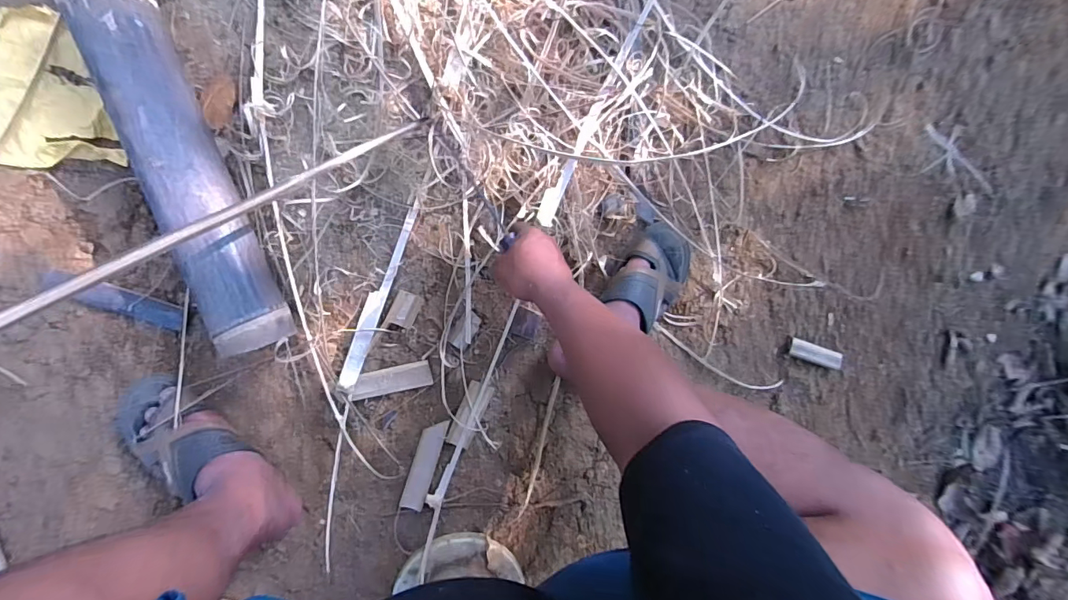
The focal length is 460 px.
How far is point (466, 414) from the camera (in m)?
0.683
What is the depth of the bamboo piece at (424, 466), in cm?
68.3
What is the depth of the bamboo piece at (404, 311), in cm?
66.0
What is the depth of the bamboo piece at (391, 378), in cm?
66.8
